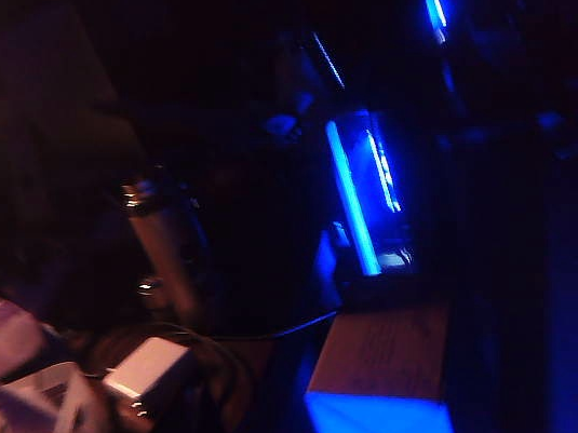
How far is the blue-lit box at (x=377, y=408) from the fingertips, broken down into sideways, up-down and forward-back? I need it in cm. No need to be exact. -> Right: 12 centimetres, down: 27 centimetres, forward: 19 centimetres.
